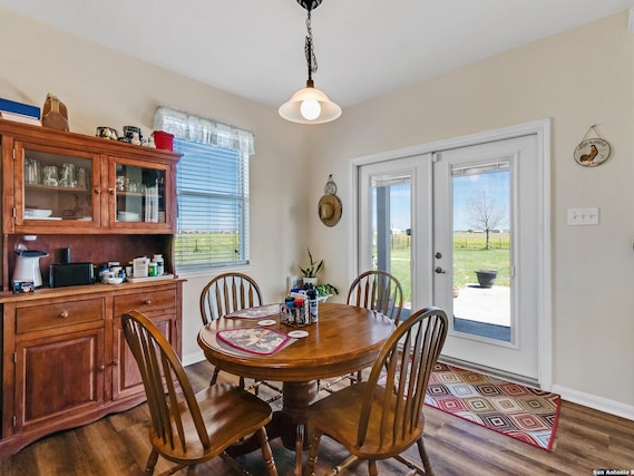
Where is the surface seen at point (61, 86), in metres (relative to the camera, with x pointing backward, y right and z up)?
(-2.47, -1.83, 1.09)

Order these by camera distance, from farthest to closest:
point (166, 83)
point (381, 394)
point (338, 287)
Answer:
1. point (338, 287)
2. point (166, 83)
3. point (381, 394)

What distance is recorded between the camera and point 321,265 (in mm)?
4009

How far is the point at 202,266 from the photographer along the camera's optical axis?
3.27 meters

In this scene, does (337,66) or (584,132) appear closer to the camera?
(584,132)

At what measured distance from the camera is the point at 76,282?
227 cm

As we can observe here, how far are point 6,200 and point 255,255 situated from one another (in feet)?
6.72

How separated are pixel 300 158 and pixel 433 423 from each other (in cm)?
309

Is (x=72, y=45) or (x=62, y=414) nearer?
(x=62, y=414)

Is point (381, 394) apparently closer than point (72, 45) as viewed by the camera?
Yes

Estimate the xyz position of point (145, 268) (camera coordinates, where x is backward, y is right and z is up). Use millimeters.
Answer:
(-2564, -1293, -228)

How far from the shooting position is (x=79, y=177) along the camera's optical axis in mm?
2297

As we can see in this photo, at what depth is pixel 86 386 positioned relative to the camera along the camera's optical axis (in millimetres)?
2145

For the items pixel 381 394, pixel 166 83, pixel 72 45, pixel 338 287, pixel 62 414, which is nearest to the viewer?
pixel 381 394

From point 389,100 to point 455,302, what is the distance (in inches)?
83.6

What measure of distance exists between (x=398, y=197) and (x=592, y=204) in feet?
5.28

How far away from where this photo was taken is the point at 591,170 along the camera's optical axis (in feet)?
7.27

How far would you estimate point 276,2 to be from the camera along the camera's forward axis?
2.09m

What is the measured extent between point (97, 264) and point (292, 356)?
1951 millimetres

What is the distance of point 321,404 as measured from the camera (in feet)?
5.14

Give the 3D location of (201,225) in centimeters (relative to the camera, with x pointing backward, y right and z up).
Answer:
(-328, -112, 12)

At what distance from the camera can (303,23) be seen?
2288 mm

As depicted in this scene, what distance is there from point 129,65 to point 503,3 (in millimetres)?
2816
